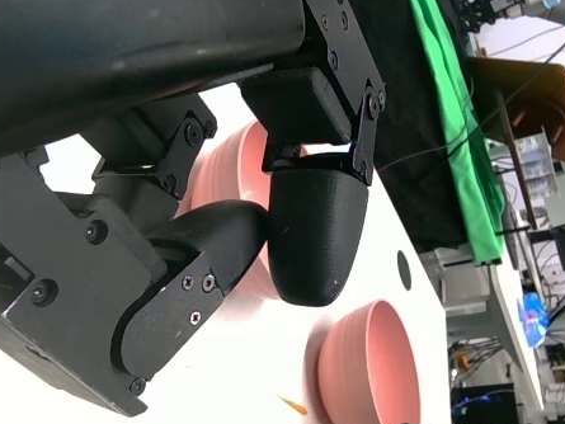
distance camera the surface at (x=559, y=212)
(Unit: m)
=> 1.551 m
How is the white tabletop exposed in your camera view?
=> Very bright, partly overexposed
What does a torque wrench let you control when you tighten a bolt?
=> How much turning force is applied
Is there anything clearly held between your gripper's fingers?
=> No, I can't see anything clearly held between my fingers.
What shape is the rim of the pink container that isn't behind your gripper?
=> Its rim is round, though it looks like an oval from this angle.
